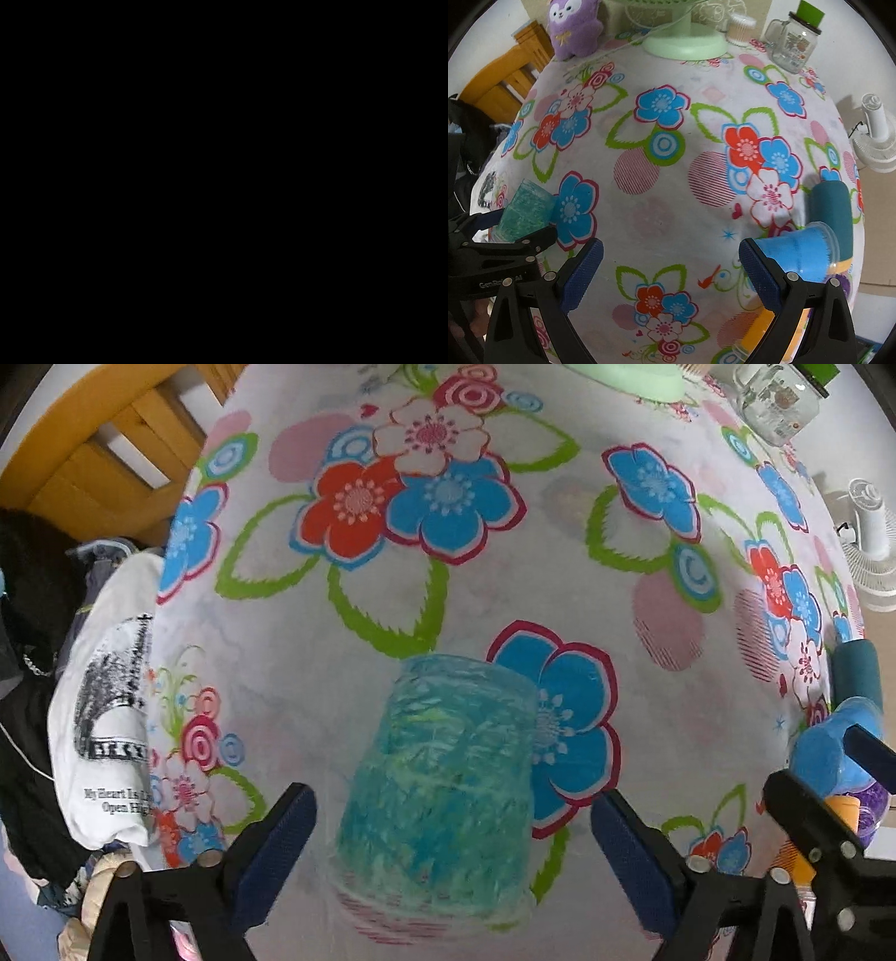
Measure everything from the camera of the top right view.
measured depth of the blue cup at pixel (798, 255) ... 4.3 in
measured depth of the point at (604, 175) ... 7.5 in
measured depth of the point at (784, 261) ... 4.5 in
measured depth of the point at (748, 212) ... 6.9 in
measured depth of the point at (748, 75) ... 8.9 in
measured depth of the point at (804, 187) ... 7.1 in
